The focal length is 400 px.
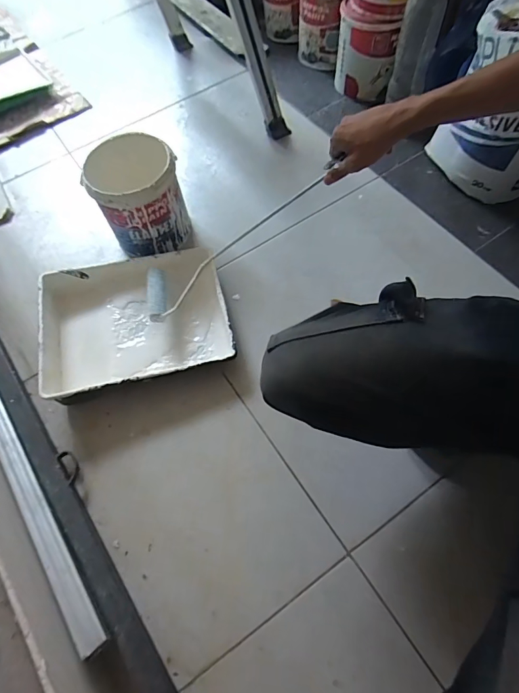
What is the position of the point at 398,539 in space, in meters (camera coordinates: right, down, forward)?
(0.220, 0.305, 0.626)

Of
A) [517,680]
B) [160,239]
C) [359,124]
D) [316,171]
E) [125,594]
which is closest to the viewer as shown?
[517,680]

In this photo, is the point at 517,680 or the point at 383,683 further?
the point at 383,683

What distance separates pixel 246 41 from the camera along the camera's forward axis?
0.854 metres

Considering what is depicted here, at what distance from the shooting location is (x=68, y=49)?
4.685ft

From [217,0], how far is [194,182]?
0.576 m

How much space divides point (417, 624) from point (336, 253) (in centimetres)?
69.9

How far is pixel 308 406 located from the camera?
0.441 metres

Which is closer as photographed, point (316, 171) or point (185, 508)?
point (185, 508)

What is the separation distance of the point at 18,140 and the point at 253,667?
137.9 centimetres

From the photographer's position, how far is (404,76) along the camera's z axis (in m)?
0.946

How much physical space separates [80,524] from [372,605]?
0.472m

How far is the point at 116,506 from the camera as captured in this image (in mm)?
682

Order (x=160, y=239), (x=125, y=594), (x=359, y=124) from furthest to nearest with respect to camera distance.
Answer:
(x=160, y=239) > (x=125, y=594) > (x=359, y=124)

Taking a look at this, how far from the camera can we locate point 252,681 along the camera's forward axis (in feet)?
1.884

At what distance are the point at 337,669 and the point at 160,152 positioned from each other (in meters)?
0.957

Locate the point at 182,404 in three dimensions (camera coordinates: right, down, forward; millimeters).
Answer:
(-148, 112, 762)

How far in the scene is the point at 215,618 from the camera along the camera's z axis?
61.3 cm

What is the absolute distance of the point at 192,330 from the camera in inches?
31.57

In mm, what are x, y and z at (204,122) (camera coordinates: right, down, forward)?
(-159, -654, 1156)

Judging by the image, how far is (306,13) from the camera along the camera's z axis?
3.668 feet

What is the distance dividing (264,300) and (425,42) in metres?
0.684

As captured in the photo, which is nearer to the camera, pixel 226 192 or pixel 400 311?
pixel 400 311
